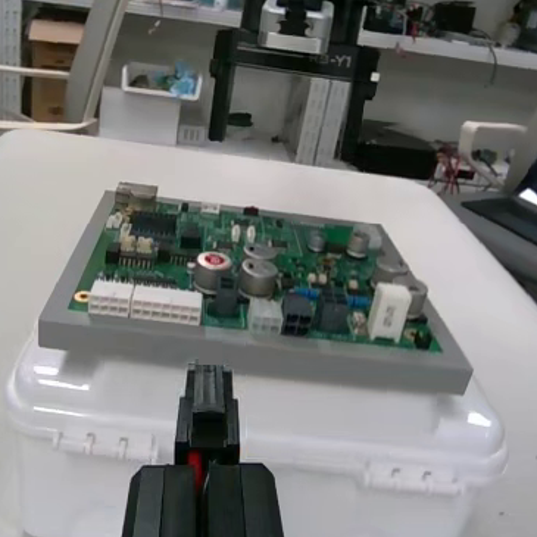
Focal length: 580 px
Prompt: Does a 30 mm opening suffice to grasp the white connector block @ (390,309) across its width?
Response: Yes.

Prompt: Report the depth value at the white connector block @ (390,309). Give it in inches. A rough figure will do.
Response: 10

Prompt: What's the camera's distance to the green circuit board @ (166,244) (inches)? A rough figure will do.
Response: 13

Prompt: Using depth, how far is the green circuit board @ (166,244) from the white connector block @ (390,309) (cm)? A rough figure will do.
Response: 13

